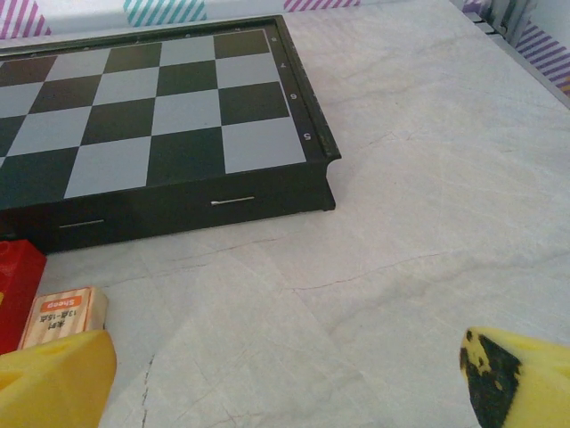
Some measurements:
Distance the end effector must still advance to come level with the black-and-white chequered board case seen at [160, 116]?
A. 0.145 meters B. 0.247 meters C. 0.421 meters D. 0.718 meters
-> A. 0.145 meters
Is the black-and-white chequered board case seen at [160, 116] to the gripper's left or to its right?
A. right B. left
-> B. left
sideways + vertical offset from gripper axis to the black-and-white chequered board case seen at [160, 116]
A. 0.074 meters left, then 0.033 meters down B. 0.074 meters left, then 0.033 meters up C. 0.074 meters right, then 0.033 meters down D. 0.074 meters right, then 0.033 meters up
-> B. 0.074 meters left, then 0.033 meters up
